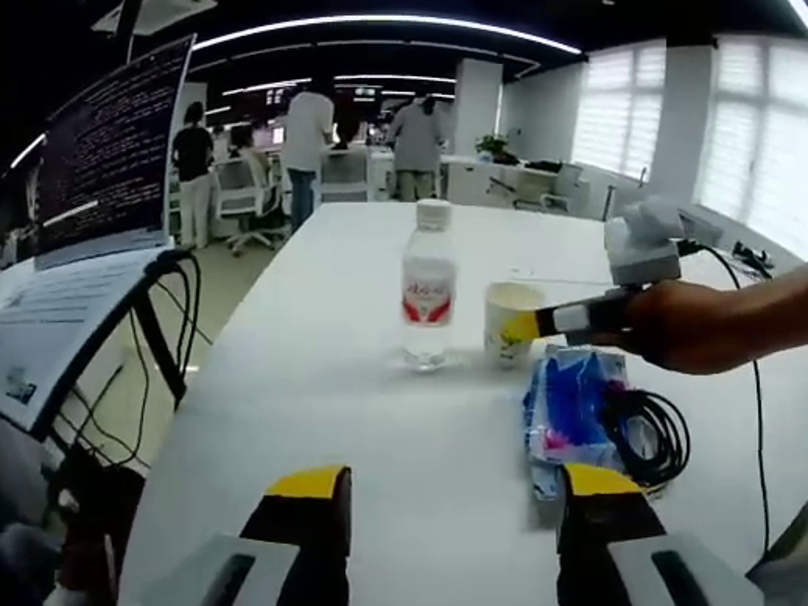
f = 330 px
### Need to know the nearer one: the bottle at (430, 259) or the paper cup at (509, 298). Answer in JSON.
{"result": "bottle"}

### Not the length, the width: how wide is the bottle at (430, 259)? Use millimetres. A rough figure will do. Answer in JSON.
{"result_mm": 47}

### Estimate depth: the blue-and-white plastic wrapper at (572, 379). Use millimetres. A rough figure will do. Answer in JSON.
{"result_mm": 318}

